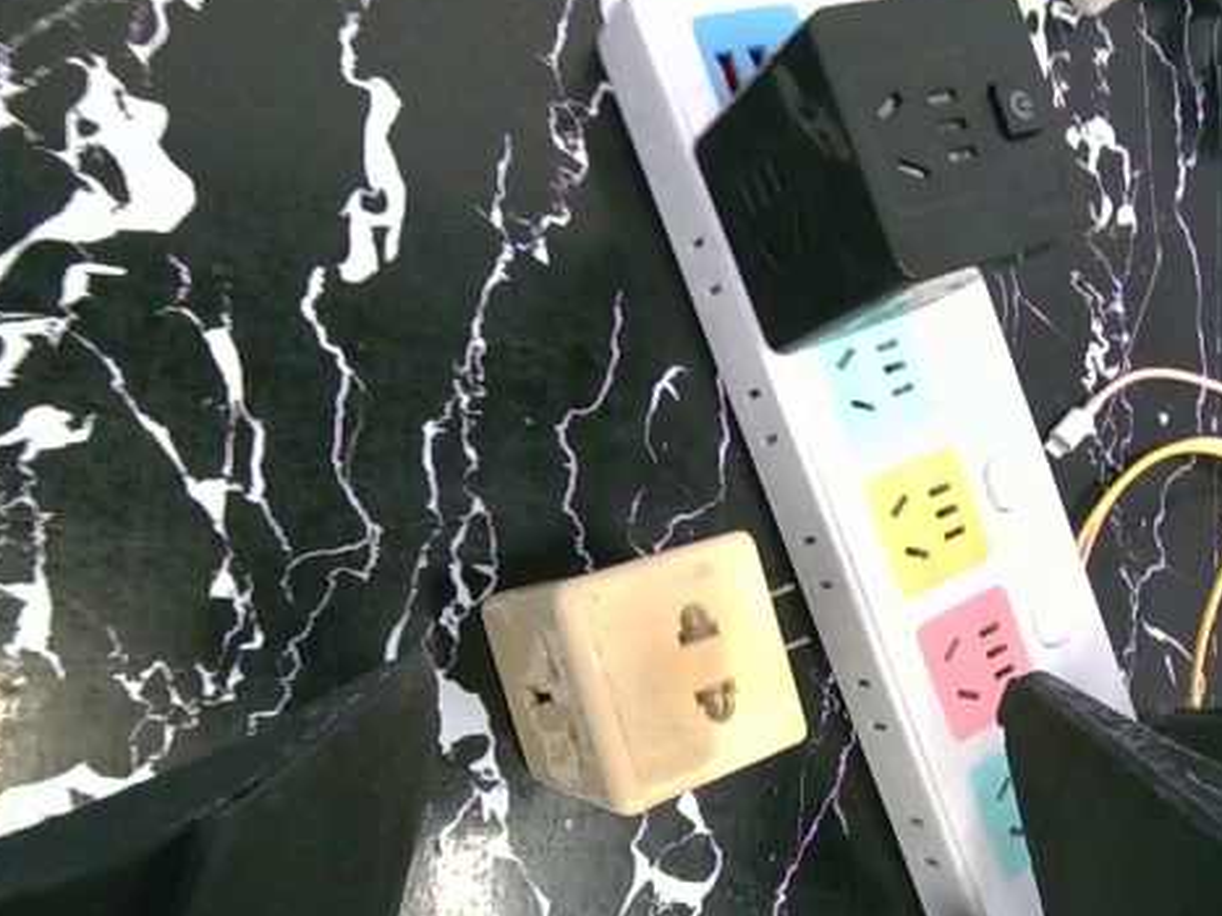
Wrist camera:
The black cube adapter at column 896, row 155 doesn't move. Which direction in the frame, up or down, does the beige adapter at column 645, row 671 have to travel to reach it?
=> up
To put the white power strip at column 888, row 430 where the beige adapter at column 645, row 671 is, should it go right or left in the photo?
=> left
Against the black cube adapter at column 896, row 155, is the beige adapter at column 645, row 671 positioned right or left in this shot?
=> left
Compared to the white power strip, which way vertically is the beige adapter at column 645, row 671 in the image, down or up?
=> down
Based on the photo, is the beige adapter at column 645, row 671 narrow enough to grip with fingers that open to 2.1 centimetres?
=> no
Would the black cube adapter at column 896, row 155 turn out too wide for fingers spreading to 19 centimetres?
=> no
